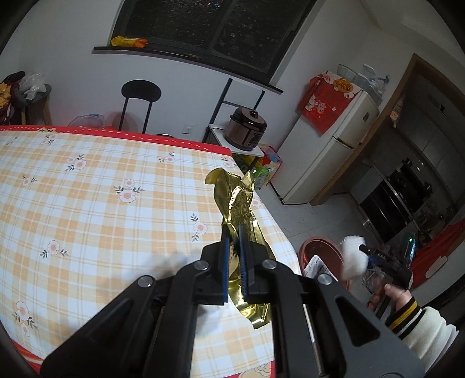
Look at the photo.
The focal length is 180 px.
(1) Give a pixel on the brown rice cooker, and its distance along the optical axis in centimetres.
Solution: x=246, y=127, 120 cm
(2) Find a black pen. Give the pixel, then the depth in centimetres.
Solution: I'd need a view that shows the black pen, and this one doesn't.
(3) At which pixel can you see a black stool, and how far away, in centimetres?
Solution: x=141, y=95, 82 cm
(4) Do you have the checked tablecloth table in sight?
Solution: Yep.
